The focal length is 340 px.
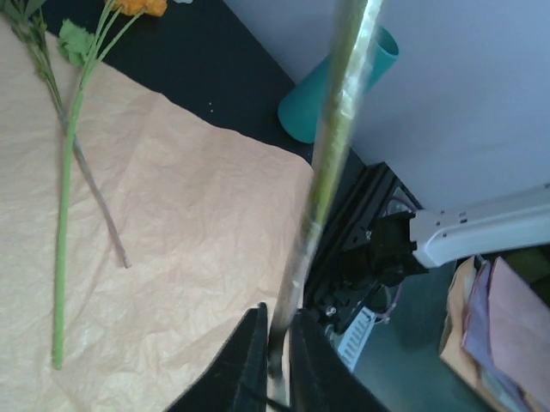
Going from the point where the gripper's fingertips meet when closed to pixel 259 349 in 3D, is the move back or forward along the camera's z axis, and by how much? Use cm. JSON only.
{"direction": "back", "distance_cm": 2.0}

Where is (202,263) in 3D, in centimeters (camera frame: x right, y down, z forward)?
(-9.1, 6.9, 41.6)

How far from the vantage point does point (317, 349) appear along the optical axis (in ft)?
0.217

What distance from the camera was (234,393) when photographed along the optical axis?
0.175ft

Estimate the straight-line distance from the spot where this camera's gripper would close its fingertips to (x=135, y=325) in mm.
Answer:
310

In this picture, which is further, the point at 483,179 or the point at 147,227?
the point at 483,179

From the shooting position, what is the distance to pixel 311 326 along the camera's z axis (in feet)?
0.252

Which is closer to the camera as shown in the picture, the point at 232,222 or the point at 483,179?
the point at 232,222

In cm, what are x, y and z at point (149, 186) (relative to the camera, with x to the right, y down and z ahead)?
(-15.8, -2.7, 41.6)

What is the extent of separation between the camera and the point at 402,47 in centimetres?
61.4

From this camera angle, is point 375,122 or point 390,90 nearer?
point 390,90

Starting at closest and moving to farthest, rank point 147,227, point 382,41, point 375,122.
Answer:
1. point 147,227
2. point 382,41
3. point 375,122

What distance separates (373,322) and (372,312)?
0.015 meters

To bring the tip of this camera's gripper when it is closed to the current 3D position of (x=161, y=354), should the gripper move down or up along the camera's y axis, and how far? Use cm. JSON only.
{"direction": "down", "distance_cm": 12.3}

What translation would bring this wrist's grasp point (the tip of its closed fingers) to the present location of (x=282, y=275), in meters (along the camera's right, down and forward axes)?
(0.008, 0.061, 0.381)

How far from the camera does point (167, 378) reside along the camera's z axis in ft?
1.145

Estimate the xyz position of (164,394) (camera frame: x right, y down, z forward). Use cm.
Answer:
(-11.5, 19.1, 34.2)

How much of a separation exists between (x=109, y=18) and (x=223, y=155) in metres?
0.256

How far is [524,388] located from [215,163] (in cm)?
73.2

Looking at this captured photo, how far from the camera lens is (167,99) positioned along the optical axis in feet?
1.595

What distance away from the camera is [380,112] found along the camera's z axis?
0.704 meters

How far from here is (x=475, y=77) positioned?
0.589 m

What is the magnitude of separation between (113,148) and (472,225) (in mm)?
436

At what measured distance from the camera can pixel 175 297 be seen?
386 millimetres

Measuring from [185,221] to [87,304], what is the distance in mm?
141

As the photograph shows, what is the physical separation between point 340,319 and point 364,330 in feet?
0.208

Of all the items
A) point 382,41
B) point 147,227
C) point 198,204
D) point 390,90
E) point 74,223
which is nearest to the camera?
point 74,223
